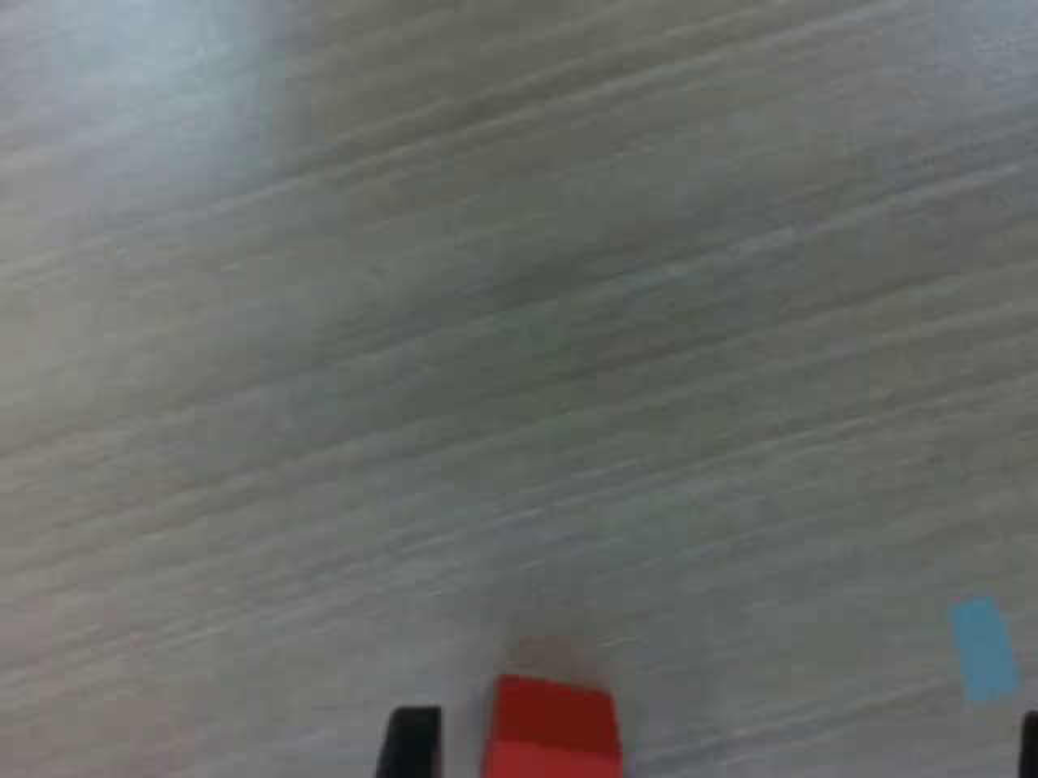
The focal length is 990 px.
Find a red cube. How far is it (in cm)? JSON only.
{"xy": [553, 730], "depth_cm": 19.8}
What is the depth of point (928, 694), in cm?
21.7
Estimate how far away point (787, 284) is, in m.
0.198
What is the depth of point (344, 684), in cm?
21.7
